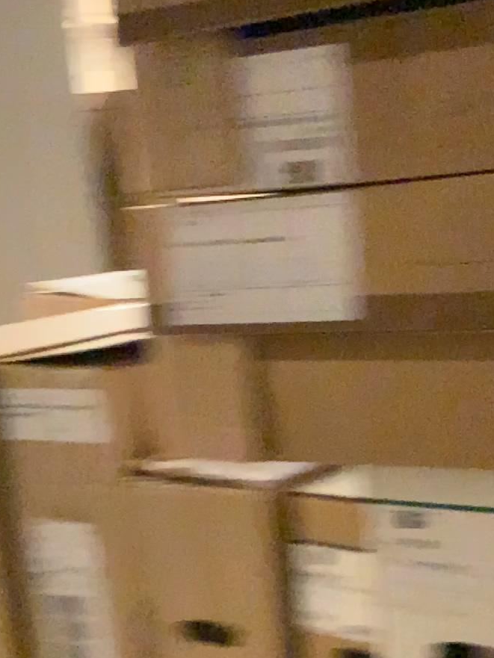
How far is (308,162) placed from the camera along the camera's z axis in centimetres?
92

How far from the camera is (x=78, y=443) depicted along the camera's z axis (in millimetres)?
1499

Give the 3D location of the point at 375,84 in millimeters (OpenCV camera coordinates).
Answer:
(94, -177, 884)

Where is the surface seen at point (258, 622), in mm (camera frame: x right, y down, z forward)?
(12, 339, 1360)

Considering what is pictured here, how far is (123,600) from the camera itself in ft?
4.97

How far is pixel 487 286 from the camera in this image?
0.84m

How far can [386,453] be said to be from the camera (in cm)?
92

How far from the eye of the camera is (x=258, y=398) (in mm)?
1002

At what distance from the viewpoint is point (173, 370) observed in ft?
4.19

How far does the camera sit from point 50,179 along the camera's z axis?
3776 millimetres

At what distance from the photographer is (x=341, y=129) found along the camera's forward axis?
901 mm

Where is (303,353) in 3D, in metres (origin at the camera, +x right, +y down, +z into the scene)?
(0.05, 0.02, 0.96)
